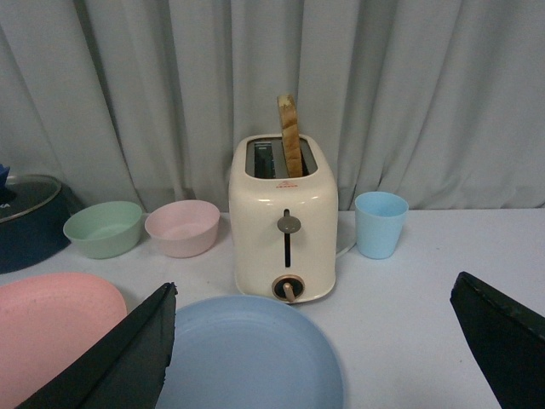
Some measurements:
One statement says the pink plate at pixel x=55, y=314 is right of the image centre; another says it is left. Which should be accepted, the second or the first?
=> The second.
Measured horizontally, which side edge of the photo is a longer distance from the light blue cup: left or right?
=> Left.
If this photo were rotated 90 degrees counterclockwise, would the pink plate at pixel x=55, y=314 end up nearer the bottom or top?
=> Bottom.
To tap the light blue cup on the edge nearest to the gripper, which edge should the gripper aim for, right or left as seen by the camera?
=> Left.
